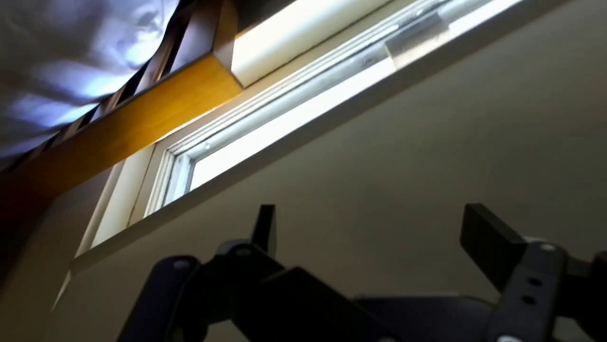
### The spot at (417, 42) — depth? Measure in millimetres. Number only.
672

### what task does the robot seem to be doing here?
No clear task is visible; the open gripper is just facing a plain wall below a window.

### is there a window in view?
Yes, a bright window with a light-coloured frame runs across the upper part of the view.

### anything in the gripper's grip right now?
No, the jaws are open with nothing between them.

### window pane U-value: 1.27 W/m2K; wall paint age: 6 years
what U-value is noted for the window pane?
1.27 W/m2K

